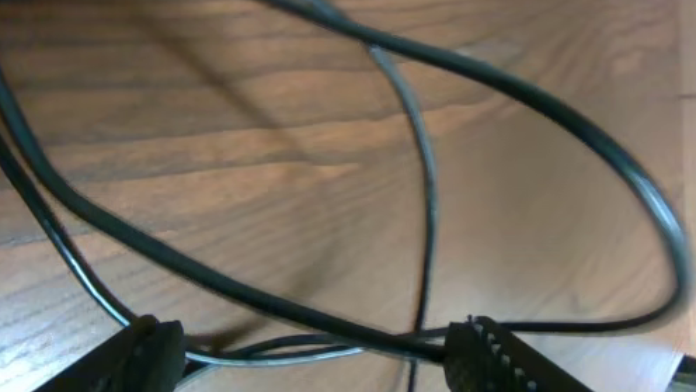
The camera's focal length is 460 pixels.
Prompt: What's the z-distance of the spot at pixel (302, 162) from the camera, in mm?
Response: 209

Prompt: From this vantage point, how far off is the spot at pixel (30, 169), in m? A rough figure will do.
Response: 0.13

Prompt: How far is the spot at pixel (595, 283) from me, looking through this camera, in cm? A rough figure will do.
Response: 47

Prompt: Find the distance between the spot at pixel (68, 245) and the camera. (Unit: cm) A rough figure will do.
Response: 14

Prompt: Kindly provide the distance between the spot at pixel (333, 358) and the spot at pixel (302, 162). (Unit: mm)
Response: 99

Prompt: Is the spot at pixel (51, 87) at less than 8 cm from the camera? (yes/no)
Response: No

